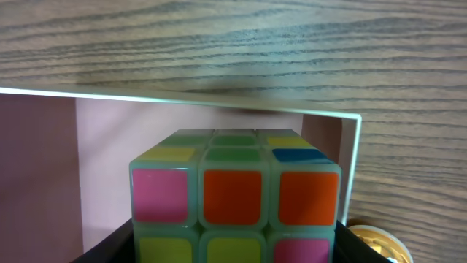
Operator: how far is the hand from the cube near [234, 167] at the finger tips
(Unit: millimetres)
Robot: roughly 42 millimetres
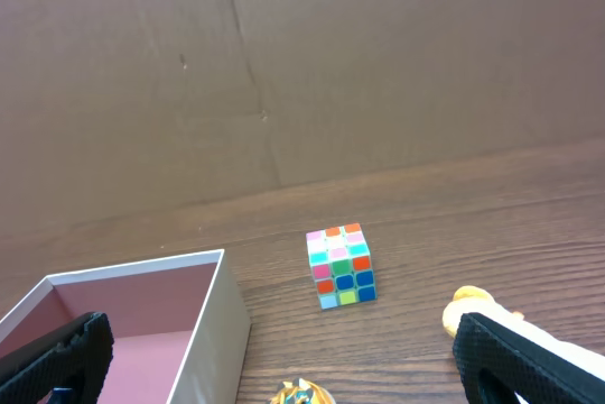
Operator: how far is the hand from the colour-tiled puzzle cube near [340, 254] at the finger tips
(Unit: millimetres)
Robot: roughly 252 millimetres
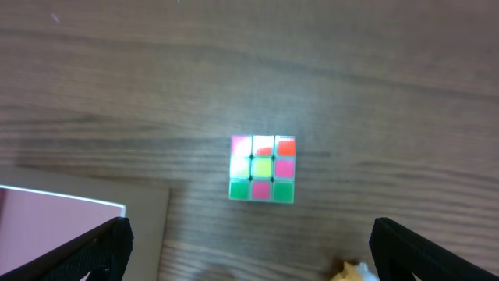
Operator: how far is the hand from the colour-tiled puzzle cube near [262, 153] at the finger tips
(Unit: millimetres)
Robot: roughly 123 millimetres
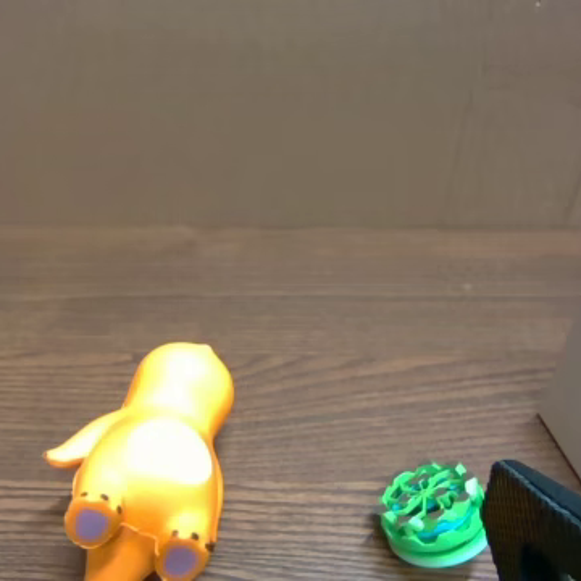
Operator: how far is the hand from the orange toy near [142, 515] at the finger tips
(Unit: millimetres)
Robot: roughly 140 millimetres
